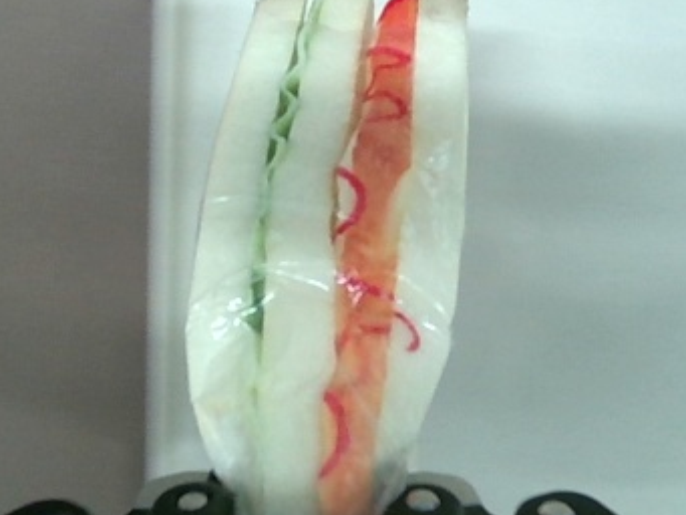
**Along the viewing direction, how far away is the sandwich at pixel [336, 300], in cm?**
Around 13.8 cm.

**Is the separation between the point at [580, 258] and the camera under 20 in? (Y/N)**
Y.

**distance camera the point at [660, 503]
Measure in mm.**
Maybe 288 mm.

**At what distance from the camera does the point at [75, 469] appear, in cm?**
It's 30.5 cm away.

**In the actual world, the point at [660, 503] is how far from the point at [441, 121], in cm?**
About 20.1 cm apart.

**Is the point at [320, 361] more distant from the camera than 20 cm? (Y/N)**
N.

